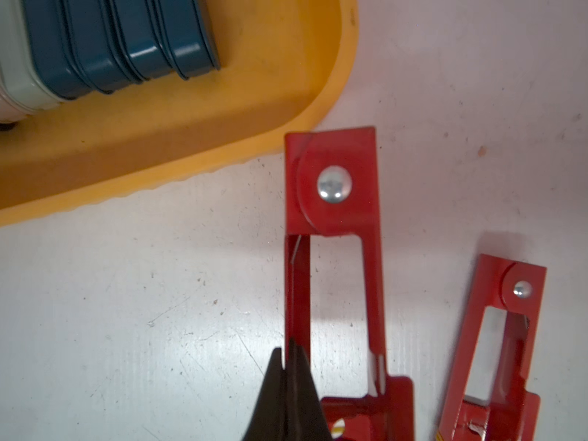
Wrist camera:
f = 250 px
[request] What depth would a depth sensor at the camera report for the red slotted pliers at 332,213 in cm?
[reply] Roughly 8.5 centimetres
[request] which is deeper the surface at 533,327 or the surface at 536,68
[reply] The surface at 536,68
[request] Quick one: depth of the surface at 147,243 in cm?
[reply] Roughly 19.7 centimetres
